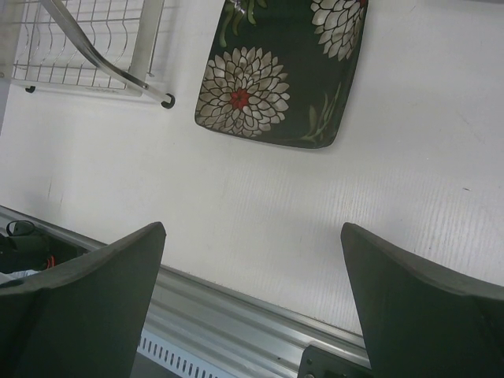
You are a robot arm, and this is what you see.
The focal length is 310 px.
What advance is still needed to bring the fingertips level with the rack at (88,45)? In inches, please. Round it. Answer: 10 in
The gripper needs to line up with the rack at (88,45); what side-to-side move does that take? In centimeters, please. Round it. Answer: 18 cm left
